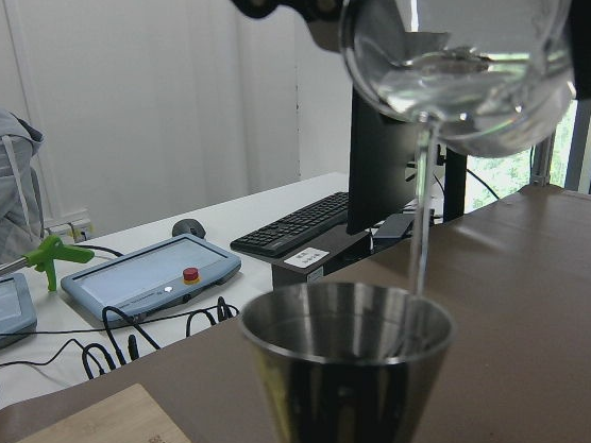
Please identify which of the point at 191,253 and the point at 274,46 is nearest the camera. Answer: point at 191,253
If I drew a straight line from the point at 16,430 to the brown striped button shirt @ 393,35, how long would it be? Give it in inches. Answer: No brown striped button shirt in this image
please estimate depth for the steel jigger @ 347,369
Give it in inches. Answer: 3.5
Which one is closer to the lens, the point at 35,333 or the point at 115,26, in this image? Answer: point at 35,333
